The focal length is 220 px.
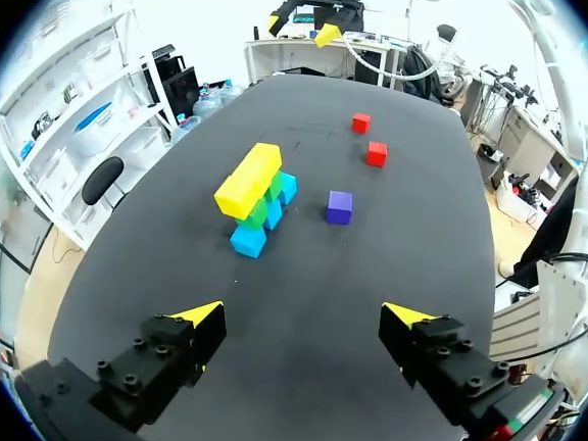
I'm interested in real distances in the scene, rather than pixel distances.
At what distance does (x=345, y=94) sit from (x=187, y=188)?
49.9 centimetres

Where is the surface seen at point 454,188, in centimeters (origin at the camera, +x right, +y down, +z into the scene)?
(29.0, -6.1, 30.8)

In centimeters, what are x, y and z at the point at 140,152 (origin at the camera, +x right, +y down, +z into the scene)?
(-112.9, -50.6, 122.7)

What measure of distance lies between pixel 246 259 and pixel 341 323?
135 mm

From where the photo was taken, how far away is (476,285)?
0.669 ft

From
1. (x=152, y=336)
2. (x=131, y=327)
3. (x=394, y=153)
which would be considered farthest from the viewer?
(x=394, y=153)

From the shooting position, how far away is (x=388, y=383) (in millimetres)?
158

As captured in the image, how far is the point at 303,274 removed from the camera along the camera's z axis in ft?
0.795

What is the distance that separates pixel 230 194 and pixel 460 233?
322mm

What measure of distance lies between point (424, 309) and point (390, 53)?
271.5 cm

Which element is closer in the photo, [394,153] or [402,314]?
[402,314]

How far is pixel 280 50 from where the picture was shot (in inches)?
98.65

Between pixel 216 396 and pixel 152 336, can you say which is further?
pixel 216 396

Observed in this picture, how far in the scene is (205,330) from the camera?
0.254 ft

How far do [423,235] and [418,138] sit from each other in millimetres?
267

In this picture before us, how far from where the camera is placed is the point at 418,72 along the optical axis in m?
0.832

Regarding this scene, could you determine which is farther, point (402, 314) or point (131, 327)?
point (131, 327)

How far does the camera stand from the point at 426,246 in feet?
0.814

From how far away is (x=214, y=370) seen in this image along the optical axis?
0.179 m

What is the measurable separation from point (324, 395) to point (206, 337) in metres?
0.162

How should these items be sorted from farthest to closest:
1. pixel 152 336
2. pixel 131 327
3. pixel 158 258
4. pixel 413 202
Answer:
pixel 413 202, pixel 158 258, pixel 131 327, pixel 152 336

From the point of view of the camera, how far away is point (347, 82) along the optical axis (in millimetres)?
612

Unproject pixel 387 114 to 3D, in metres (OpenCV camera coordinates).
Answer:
(0.233, -0.270, 0.461)
